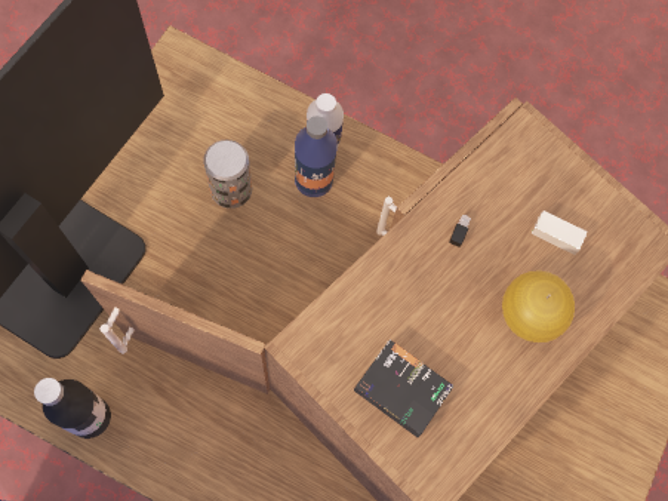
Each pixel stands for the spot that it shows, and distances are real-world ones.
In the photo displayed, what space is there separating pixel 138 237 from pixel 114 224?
4.3cm

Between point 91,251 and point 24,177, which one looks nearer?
point 24,177

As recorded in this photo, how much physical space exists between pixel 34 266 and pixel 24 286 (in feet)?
0.524

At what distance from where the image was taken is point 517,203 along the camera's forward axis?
1.105 m

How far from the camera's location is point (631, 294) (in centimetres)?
107.3

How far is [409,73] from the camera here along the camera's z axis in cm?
250.7

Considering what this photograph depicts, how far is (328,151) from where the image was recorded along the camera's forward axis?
1.272 meters

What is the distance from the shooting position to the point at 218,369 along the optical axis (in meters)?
1.274

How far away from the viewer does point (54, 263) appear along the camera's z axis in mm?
1221

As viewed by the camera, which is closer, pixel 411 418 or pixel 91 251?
pixel 411 418

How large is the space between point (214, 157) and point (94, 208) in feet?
0.739

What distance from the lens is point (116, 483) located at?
6.968 ft

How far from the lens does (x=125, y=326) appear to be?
124.9 cm

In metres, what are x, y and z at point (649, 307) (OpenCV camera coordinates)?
(0.502, 0.091, 1.374)

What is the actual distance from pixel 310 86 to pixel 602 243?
151.6 cm

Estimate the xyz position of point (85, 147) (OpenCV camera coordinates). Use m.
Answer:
(-0.328, -0.136, 1.171)
